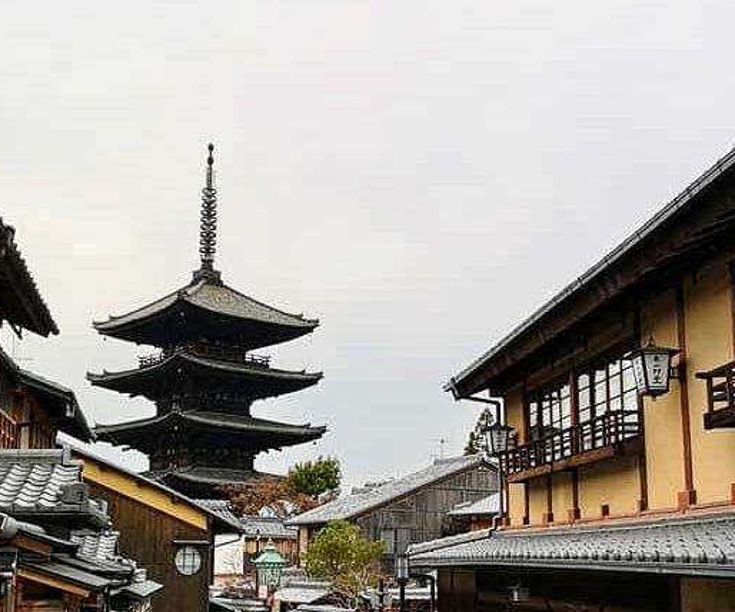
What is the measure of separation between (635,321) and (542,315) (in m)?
2.23

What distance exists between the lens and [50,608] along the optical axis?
1318 cm

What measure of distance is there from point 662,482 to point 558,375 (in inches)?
171

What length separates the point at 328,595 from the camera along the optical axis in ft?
137

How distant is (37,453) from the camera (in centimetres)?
1424

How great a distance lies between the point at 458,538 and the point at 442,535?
98.6 feet

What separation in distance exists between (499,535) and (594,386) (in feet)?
16.4

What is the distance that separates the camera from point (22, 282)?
14.3 meters

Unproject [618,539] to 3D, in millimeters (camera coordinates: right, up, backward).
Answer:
(2297, -2142, -11033)

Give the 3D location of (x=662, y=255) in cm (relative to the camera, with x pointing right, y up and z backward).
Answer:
(282, 48, -1152)

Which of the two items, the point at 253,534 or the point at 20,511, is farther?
the point at 253,534

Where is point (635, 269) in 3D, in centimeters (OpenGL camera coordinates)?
(273, 37, -1230)

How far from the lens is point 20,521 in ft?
38.8

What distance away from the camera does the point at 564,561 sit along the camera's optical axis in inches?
408

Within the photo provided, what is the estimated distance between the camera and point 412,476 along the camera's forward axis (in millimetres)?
56515

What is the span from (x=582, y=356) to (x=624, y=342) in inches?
64.5

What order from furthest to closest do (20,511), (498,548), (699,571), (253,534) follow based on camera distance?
(253,534)
(498,548)
(20,511)
(699,571)

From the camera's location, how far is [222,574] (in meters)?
54.6

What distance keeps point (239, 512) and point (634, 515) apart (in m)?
42.6

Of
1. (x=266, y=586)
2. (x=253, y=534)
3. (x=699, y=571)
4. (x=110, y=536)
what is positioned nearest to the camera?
(x=699, y=571)

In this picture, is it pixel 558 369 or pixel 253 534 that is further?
pixel 253 534

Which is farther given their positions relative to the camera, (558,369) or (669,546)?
(558,369)

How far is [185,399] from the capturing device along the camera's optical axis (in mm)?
52823
